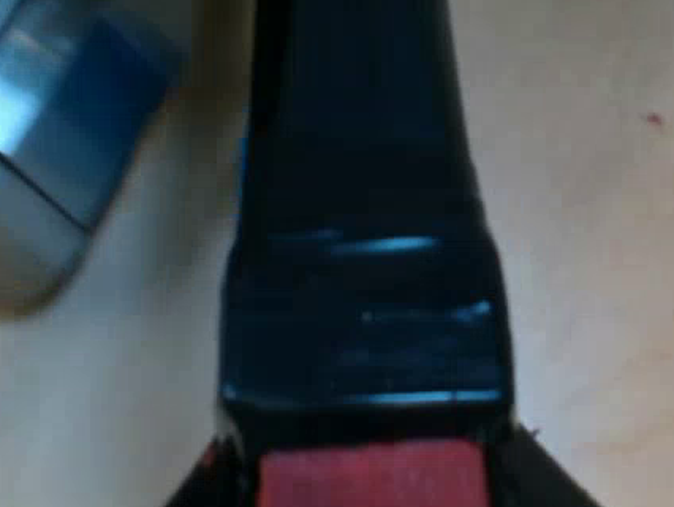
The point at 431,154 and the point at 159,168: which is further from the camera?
the point at 159,168
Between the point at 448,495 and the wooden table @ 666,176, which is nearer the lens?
the point at 448,495
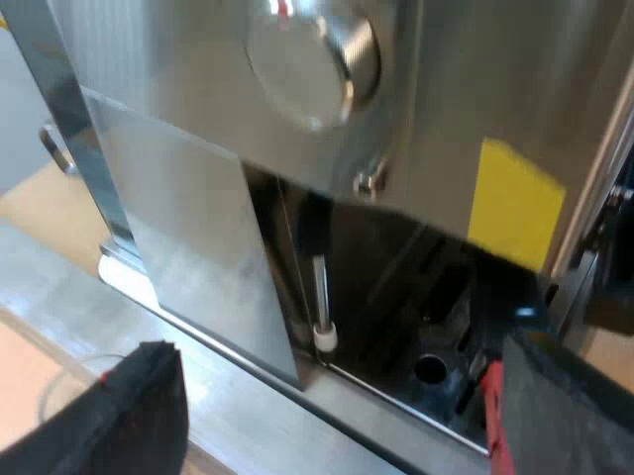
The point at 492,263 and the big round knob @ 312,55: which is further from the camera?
the point at 492,263
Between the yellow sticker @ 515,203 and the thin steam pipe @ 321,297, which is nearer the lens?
the yellow sticker
